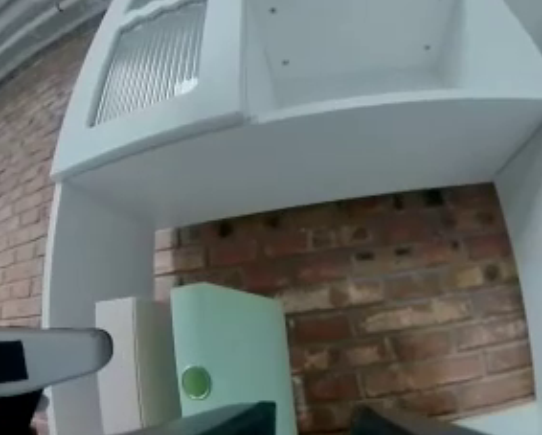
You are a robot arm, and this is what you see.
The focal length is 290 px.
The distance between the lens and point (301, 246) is 0.585 m.
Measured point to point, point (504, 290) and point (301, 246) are 0.430 m apart.
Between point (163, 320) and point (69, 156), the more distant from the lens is point (69, 156).
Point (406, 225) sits 0.546 m from the camera.
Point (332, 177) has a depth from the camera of 0.455 m.
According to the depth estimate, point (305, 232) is 0.593 m from the camera.
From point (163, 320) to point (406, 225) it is 0.478 m.
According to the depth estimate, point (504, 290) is 0.449 m from the camera.
